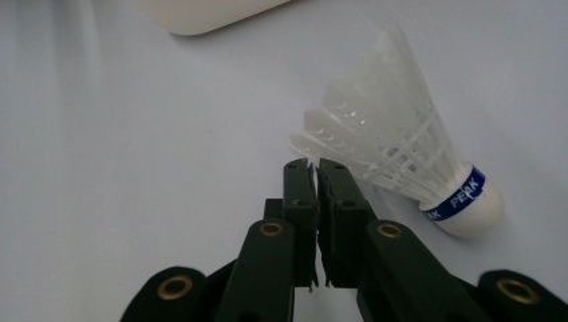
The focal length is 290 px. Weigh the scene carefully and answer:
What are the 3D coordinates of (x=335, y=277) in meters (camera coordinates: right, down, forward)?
(0.014, 0.031, 0.076)

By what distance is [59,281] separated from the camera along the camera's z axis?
0.444ft

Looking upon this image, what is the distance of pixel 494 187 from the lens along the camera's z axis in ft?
0.293

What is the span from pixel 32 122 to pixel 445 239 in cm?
23.4

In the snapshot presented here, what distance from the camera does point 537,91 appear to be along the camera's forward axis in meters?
0.146

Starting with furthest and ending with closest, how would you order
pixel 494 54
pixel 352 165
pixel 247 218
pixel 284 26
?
pixel 284 26, pixel 494 54, pixel 247 218, pixel 352 165

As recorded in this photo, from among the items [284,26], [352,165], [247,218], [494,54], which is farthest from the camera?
[284,26]

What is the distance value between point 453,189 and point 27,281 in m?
0.187

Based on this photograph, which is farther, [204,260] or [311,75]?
[311,75]

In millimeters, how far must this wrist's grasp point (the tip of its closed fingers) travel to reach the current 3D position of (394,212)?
36

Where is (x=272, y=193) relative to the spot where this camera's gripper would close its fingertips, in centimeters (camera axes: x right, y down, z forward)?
(-1.4, 0.9, 2.6)

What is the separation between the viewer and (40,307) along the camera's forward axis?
131 mm

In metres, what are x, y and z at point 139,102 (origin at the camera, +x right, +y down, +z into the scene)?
(-0.086, -0.035, 0.174)

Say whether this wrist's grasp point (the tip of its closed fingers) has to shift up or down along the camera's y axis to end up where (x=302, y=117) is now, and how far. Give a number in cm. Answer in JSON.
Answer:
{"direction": "up", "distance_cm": 3.0}

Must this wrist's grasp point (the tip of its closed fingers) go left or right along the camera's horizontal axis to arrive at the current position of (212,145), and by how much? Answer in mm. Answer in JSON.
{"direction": "left", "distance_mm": 47}

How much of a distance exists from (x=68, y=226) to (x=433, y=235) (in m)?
0.169

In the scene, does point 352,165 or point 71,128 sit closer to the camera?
point 352,165

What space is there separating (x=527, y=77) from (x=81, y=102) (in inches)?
10.04

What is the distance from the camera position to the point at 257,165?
0.480 ft

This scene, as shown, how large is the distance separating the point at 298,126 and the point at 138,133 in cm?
9.0

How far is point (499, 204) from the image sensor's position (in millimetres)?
87

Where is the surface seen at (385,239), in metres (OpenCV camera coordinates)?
(0.023, 0.018, 0.067)

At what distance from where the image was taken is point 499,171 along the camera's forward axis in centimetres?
13.2

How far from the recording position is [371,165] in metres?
0.106

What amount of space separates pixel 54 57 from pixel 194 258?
0.181 metres

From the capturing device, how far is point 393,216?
0.109 meters
